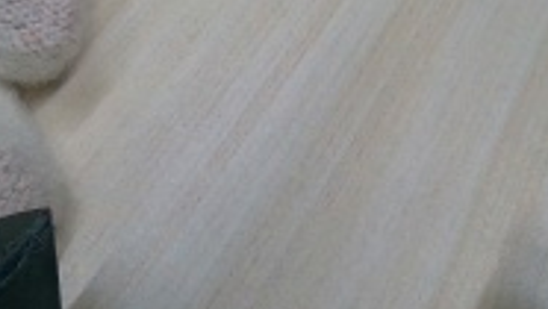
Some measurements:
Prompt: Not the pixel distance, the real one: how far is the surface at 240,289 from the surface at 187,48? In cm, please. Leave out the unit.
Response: 5.4

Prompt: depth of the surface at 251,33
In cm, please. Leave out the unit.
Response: 13.7

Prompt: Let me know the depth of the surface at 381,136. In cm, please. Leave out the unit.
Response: 12.4

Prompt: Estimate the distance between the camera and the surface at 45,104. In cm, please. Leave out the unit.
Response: 12.6

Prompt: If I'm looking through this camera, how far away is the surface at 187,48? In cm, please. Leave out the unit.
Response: 13.4

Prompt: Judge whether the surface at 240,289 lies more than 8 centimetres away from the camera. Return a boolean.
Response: true

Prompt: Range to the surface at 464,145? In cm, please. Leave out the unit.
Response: 12.4

